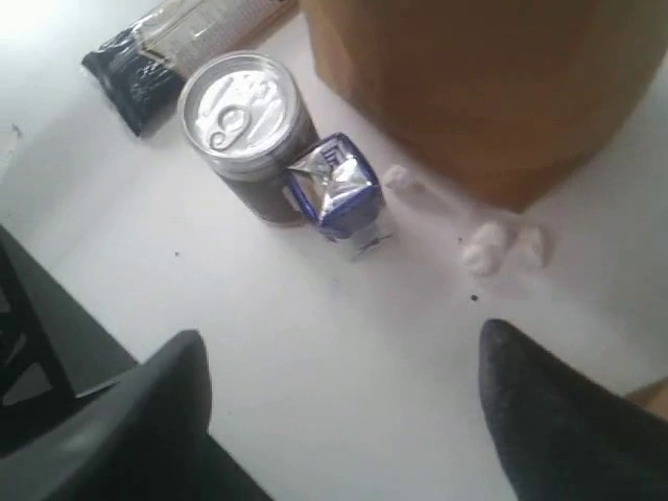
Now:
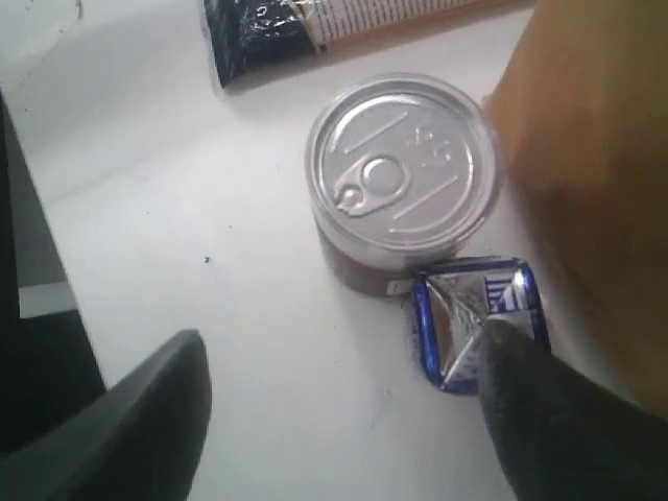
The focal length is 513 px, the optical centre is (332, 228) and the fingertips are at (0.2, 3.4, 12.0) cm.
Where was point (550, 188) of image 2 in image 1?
[348, 87]
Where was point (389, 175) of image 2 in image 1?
[236, 117]
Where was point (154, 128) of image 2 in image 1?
[103, 185]
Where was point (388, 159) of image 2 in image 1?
[231, 108]
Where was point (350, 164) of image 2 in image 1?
[210, 122]
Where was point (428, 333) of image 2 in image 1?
[306, 202]
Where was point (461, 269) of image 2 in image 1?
[306, 153]
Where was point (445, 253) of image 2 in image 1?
[291, 146]
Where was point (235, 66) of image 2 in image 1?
[140, 117]
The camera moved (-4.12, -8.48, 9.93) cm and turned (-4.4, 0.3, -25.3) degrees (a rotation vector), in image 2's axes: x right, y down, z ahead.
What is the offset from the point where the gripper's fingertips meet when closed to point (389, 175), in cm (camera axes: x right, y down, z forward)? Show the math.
Match in image 1: (236, 117)
Lens distortion: small
With the camera's turn undone = (236, 117) rotated by (4.4, -0.3, 25.3) degrees = (298, 44)
Parallax in y = 44 - 175 = -131 px
Pixels from centre = 44 - 228 = -184 px
Depth = (focal length × move down - pixels from centre × move ahead) / parallax = (513 × (-8.48) - (-184) × 9.93) / (-131) = (-4350.24 - (-1827.12)) / (-131) = -2523.12 / (-131) = 19.3 cm
Right of the camera = (x - centre x) × depth / focal length = (389 - 332) × 19.3 / 513 = 2.1 cm
Down from the camera = (y - centre y) × depth / focal length = (175 - 228) × 19.3 / 513 = -2.0 cm
From the fingertips = (right, down, depth) - fingertips = (2.1, -2.0, 19.3) - (0.2, 3.4, 12.0) = (1.9, -5.4, 7.3) cm
Between the fingers? no
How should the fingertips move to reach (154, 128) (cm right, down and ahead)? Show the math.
Match in image 1: (103, 185)
Lens distortion: small
With the camera's turn undone = (103, 185) rotated by (4.4, -0.3, 25.3) degrees = (146, 50)
Parallax in y = 50 - 128 = -78 px
Pixels from centre = 50 - 228 = -178 px
Depth = (focal length × move down - pixels from centre × move ahead) / parallax = (513 × (-8.48) - (-178) × 9.93) / (-78) = (-4350.24 - (-1767.54)) / (-78) = -2582.7 / (-78) = 33.1 cm
Right of the camera = (x - centre x) × depth / focal length = (154 - 332) × 33.1 / 513 = -11.5 cm
Down from the camera = (y - centre y) × depth / focal length = (128 - 228) × 33.1 / 513 = -6.5 cm
From the fingertips = (right, down, depth) - fingertips = (-11.5, -6.5, 33.1) - (0.2, 3.4, 12.0) = (-11.7, -9.9, 21.1) cm
Between the fingers? no
